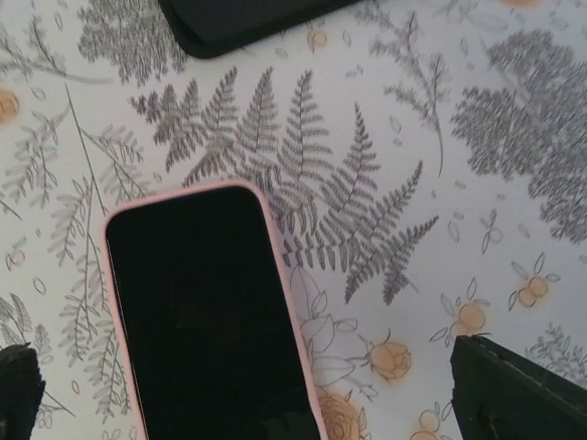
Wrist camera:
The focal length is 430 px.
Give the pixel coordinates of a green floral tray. Not in this picture.
Euclidean distance, fingertips → the pink-rimmed phone @ (209, 319) (centimeters)? 9.1 centimeters.
